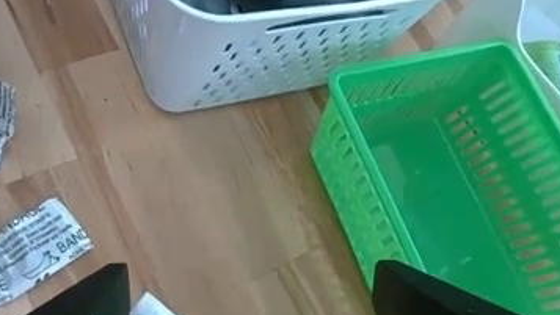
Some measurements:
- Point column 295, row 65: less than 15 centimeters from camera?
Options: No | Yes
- No
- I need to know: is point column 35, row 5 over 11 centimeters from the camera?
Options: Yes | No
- Yes
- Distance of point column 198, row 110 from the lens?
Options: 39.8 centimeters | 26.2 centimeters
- 26.2 centimeters
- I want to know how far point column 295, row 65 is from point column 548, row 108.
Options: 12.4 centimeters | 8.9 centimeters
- 12.4 centimeters
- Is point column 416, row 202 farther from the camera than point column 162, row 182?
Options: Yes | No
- Yes
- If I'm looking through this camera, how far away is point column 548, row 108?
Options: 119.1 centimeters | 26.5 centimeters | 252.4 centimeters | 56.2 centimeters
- 26.5 centimeters
